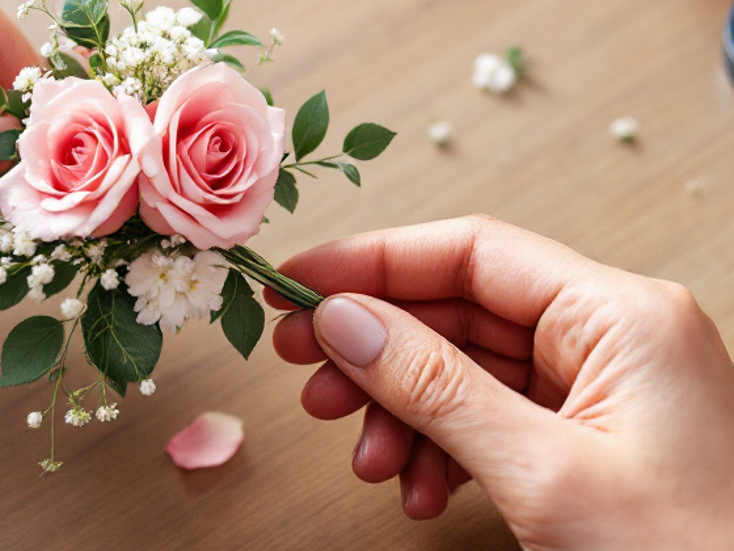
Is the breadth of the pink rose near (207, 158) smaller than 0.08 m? Yes.
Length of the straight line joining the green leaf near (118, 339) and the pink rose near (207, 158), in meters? 0.055 m.
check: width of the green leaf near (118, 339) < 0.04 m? Yes.
